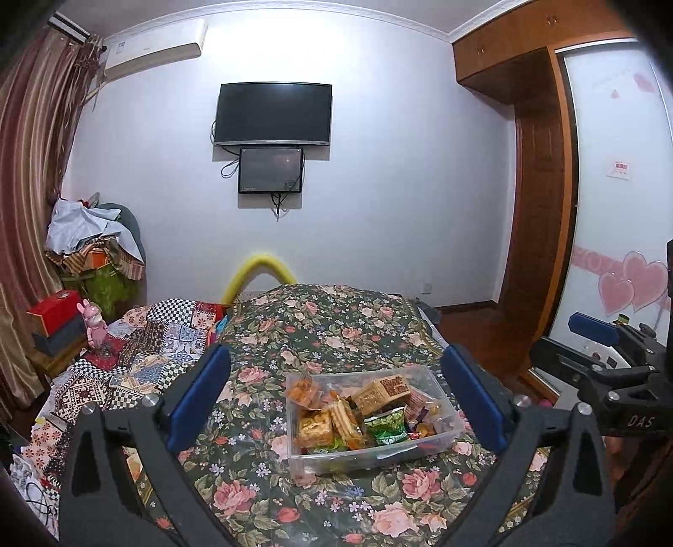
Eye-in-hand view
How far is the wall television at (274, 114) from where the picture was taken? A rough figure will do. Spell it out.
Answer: One hundred thirty-four centimetres
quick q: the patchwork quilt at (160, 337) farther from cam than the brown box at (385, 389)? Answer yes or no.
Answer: Yes
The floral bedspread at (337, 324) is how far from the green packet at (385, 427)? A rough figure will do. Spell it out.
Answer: Fifty-one centimetres
